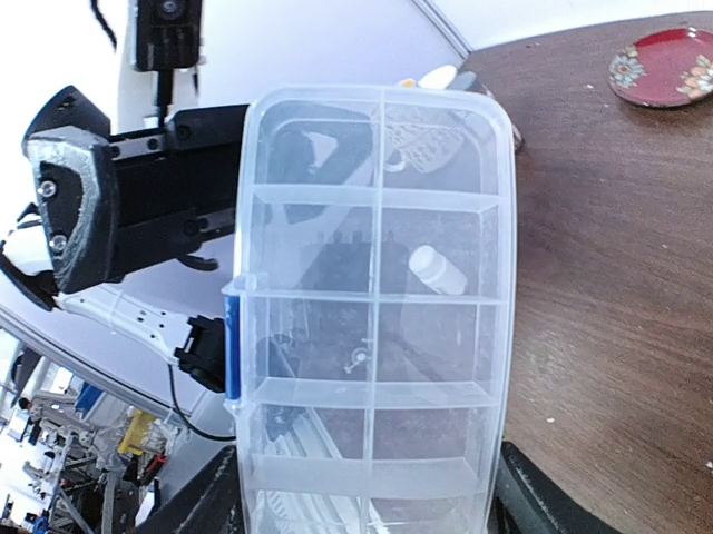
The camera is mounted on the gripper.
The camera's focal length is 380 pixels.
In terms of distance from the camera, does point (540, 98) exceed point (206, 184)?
Yes
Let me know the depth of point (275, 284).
Around 8.1cm
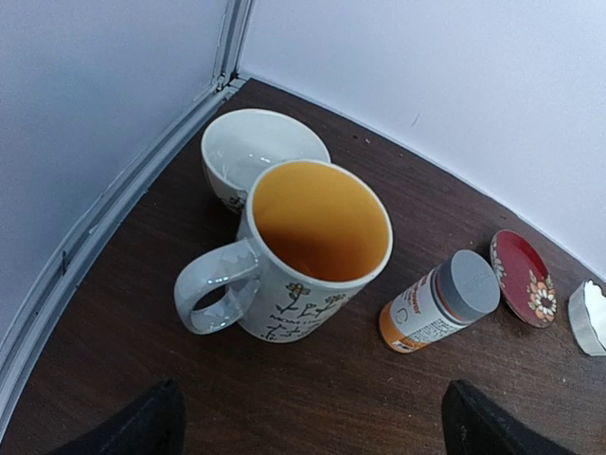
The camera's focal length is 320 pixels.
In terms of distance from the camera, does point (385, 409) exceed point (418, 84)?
No
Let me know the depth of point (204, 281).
Around 15.1cm
